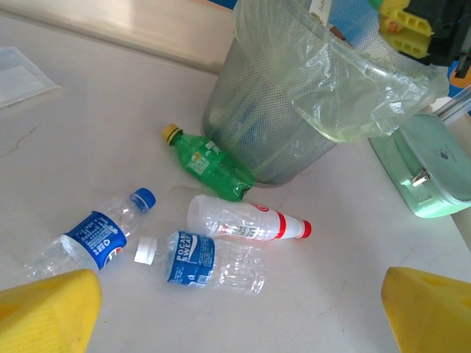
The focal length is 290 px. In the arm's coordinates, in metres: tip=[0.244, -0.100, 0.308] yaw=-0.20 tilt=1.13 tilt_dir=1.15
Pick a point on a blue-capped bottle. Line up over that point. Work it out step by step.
Blue-capped bottle: at (96, 240)
Spot straight below the gripper: below the picture
Error right in the picture ≈ -0.059 m
Error up in the picture ≈ 0.098 m
Picture right, in the arm's axes = (cos(yaw), sin(yaw)) = (cos(-0.20), sin(-0.20)) = (0.980, -0.199)
Picture up, in the arm's axes = (-sin(yaw), cos(yaw)) = (0.199, 0.980)
Move = error right · picture right + error up · picture up = -0.059 · (0.980, -0.199) + 0.098 · (0.199, 0.980) = (-0.038, 0.108) m
Target = tip + move = (0.244, -0.100) + (-0.038, 0.108) = (0.206, 0.008) m
Distance to move = √((-0.038)² + 0.108²) = 0.114 m
Already lined up (within 0.02 m)? 0.114 ≥ 0.02, so no
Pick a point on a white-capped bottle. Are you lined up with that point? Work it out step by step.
White-capped bottle: at (213, 216)
Spot straight below the gripper: below the picture
Error right in the picture ≈ 0.071 m
Error up in the picture ≈ 0.155 m
Picture right, in the arm's axes = (cos(yaw), sin(yaw)) = (cos(-0.20), sin(-0.20)) = (0.980, -0.199)
Picture up, in the arm's axes = (-sin(yaw), cos(yaw)) = (0.199, 0.980)
Move = error right · picture right + error up · picture up = 0.071 · (0.980, -0.199) + 0.155 · (0.199, 0.980) = (0.100, 0.138) m
Target = tip + move = (0.244, -0.100) + (0.100, 0.138) = (0.344, 0.038) m
Distance to move = √(0.100² + 0.138²) = 0.170 m
Lined up (within 0.02 m)? 0.170 ≥ 0.02, so no
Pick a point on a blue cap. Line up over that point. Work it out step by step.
Blue cap: at (143, 198)
Spot straight below the gripper: below the picture
Error right in the picture ≈ -0.020 m
Error up in the picture ≈ 0.174 m
Picture right, in the arm's axes = (cos(yaw), sin(yaw)) = (cos(-0.20), sin(-0.20)) = (0.980, -0.199)
Picture up, in the arm's axes = (-sin(yaw), cos(yaw)) = (0.199, 0.980)
Move = error right · picture right + error up · picture up = -0.020 · (0.980, -0.199) + 0.174 · (0.199, 0.980) = (0.015, 0.174) m
Target = tip + move = (0.244, -0.100) + (0.015, 0.174) = (0.259, 0.074) m
Distance to move = √(0.015² + 0.174²) = 0.175 m
Already lined up (within 0.02 m)? 0.175 ≥ 0.02, so no
